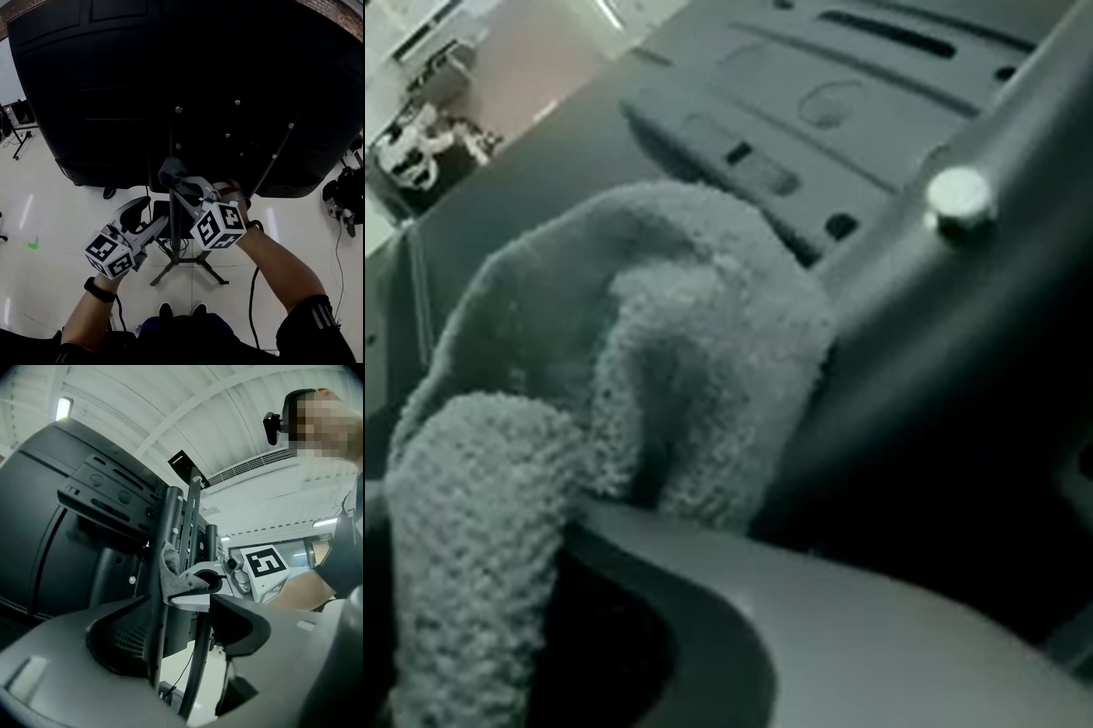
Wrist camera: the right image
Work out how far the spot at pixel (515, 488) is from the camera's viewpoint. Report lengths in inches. 3.2 in
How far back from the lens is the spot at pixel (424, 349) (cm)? 36.9 cm
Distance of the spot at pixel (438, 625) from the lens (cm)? 7.5 cm
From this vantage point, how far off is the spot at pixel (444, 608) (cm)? 7.5 cm
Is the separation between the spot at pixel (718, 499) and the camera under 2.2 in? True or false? false
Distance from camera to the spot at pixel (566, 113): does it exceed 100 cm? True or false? false
